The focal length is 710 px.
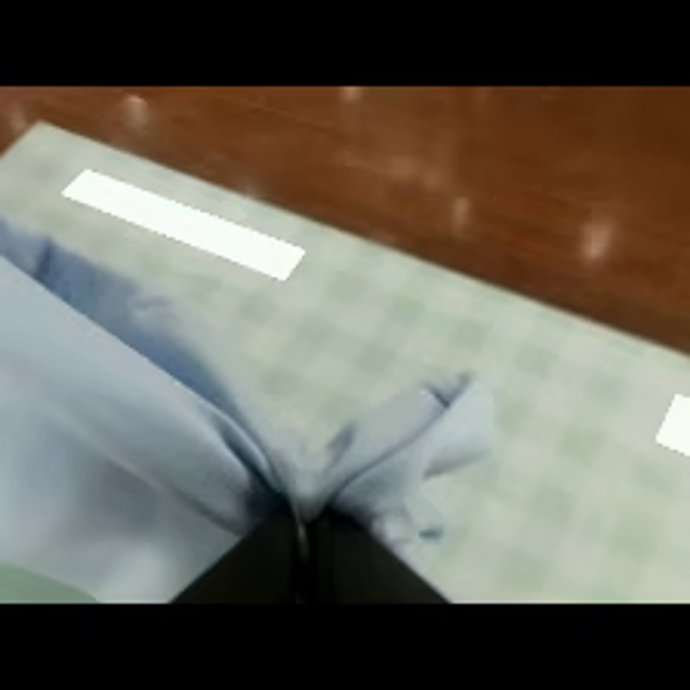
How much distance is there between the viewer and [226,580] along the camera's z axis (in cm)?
14.0
